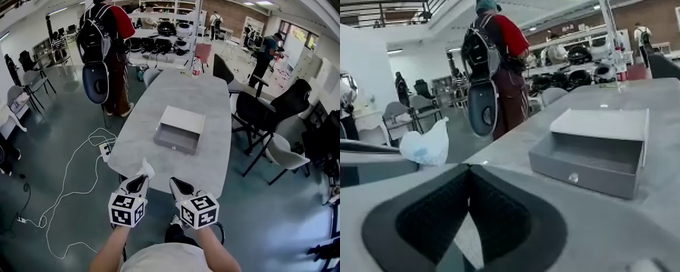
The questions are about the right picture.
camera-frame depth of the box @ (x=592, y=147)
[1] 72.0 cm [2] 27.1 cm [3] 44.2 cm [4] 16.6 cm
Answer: [3] 44.2 cm
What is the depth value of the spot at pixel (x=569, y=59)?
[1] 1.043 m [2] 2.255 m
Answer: [2] 2.255 m
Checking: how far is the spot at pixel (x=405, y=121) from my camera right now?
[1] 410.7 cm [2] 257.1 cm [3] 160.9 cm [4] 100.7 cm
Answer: [2] 257.1 cm
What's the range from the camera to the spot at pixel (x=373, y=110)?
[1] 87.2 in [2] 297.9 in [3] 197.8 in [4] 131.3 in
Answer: [1] 87.2 in
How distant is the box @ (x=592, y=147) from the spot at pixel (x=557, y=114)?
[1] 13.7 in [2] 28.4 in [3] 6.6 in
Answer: [1] 13.7 in
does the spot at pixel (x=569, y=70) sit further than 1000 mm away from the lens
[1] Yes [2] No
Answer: [1] Yes
